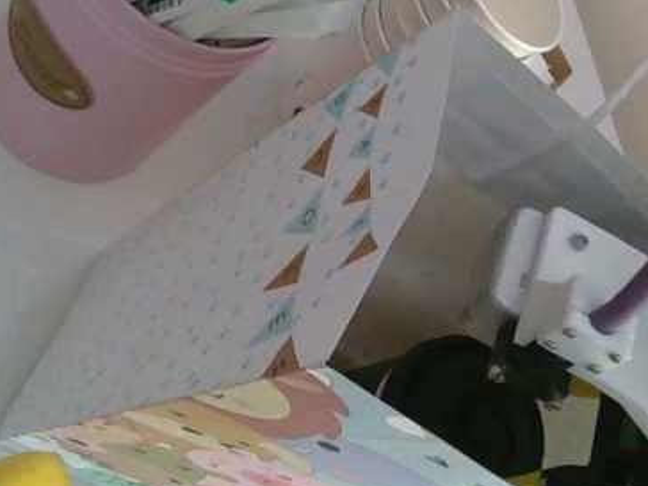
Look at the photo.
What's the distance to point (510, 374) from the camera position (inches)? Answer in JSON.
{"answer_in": 8}

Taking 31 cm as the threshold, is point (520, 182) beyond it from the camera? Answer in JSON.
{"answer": false}

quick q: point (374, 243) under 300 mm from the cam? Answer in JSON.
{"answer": true}

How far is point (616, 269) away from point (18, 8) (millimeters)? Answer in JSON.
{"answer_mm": 269}

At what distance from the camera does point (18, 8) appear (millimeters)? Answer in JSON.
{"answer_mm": 310}

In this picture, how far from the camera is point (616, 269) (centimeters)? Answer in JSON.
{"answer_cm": 21}

